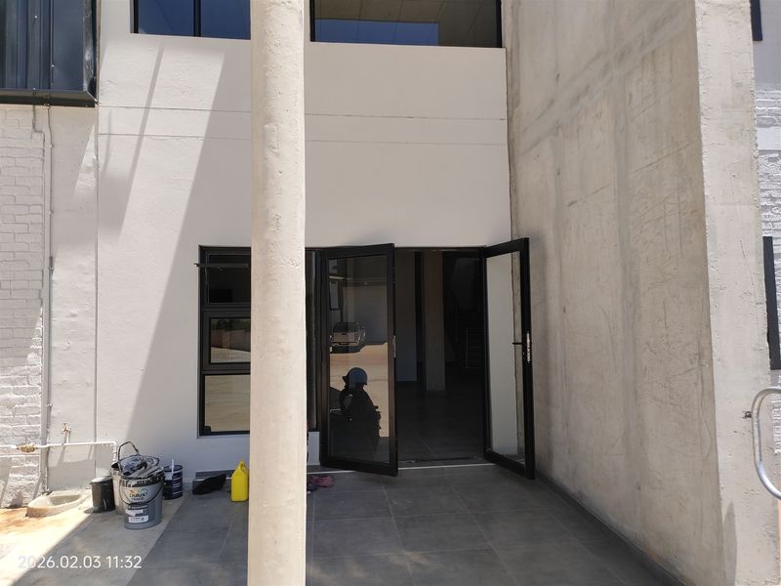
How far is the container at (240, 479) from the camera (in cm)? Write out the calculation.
Edge pixels: (240, 461), (240, 502)
True size ≈ 34.2 cm
Size in pixels = 502 − 461 = 41 px
Focal length ≈ 560 px
Distance from the camera = focal length × true size / size in pixels = 560 × 34.2 / 41 = 467.1 cm
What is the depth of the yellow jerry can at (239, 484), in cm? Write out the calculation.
Edge pixels: (240, 461), (240, 502)
True size ≈ 34.1 cm
Size in pixels = 502 − 461 = 41 px
Distance from the camera = focal length × true size / size in pixels = 560 × 34.1 / 41 = 465.8 cm
